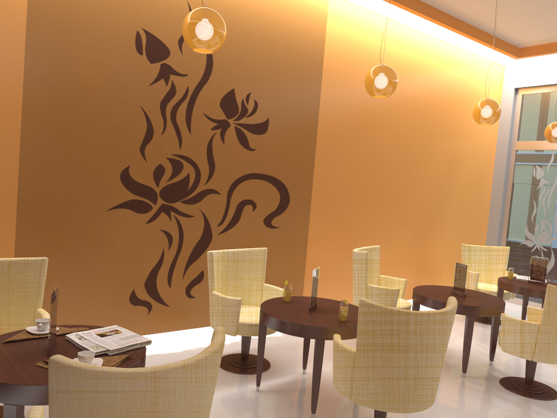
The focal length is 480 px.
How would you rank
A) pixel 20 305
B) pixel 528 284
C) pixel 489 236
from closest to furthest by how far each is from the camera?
pixel 20 305 < pixel 528 284 < pixel 489 236

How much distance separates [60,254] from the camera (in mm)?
4066

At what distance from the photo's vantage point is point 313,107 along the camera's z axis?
5.59m

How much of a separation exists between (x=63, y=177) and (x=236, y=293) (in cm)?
184

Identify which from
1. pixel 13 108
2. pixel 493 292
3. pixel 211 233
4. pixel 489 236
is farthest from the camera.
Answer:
pixel 489 236

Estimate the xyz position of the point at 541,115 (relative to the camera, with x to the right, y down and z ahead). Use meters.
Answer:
(4.16, -1.47, 7.62)

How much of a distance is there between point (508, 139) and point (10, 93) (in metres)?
7.22

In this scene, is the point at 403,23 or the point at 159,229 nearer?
the point at 159,229

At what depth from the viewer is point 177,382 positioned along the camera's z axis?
68.3 inches

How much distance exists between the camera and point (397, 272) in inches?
269

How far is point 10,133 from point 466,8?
533 cm

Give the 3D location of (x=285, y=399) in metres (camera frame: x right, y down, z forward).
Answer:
(0.06, 1.47, 3.72)

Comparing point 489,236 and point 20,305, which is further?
point 489,236

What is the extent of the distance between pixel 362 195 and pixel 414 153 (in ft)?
3.82

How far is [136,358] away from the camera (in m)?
2.54

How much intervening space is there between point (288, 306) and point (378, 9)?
13.2 feet

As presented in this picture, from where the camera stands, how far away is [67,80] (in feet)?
13.0

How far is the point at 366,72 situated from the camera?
6.06m

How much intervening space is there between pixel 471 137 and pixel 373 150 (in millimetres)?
2276

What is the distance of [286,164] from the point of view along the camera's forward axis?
17.9ft

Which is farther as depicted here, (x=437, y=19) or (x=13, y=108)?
(x=437, y=19)

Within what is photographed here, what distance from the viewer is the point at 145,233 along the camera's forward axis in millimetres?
4506

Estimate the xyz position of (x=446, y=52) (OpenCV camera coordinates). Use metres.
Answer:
(2.45, -2.28, 7.02)
